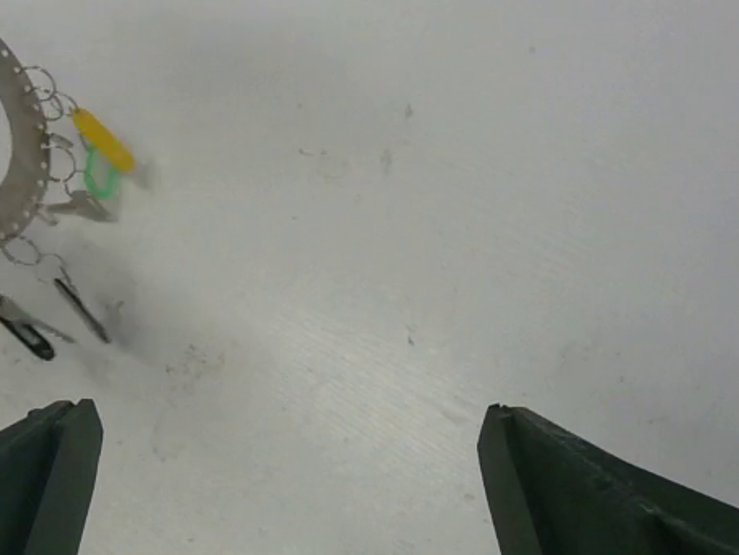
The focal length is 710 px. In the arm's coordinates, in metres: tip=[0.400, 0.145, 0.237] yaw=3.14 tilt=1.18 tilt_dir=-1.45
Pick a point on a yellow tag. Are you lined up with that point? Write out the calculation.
Yellow tag: pixel (93, 131)
Where the gripper would land if it went straight down: (425, 488)
Error right in the image ≈ -0.199 m
Error up in the image ≈ 0.229 m
Image right, in the arm's axes = (cos(yaw), sin(yaw)) = (cos(3.14), sin(3.14)) = (-1.000, 0.002)
Image up, in the arm's axes = (-sin(yaw), cos(yaw)) = (-0.002, -1.000)
Move = error right × image right + error up × image up = -0.199 × (-1.000, 0.002) + 0.229 × (-0.002, -1.000) = (0.199, -0.229) m
Target = tip + move = (0.400, 0.145) + (0.199, -0.229) = (0.599, -0.084) m
Length of the move = √(0.199² + (-0.229)²) = 0.303 m
Lined up (within 0.02 m)? 0.303 ≥ 0.02, so no
